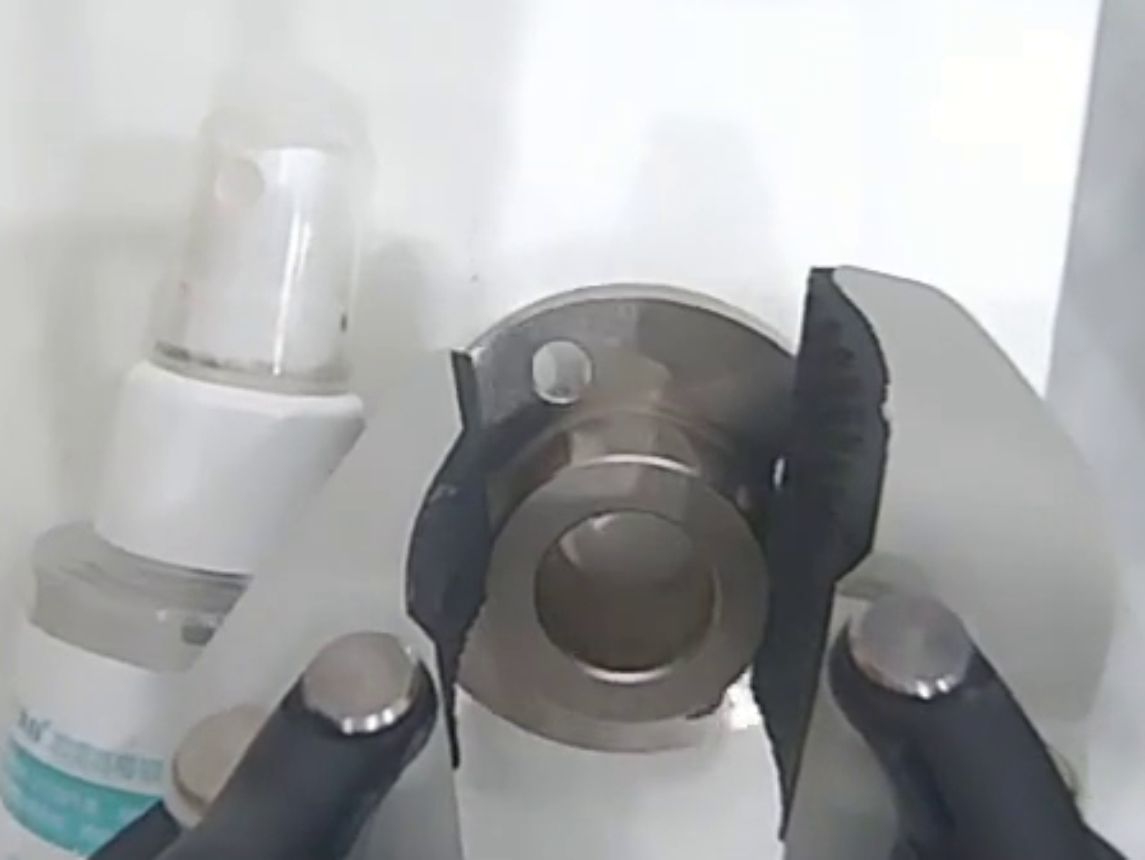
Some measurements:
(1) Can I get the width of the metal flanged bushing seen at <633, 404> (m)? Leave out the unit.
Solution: 0.025
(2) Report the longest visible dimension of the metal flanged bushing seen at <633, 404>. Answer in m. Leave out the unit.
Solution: 0.046
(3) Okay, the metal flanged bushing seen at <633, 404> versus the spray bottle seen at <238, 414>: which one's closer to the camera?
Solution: metal flanged bushing
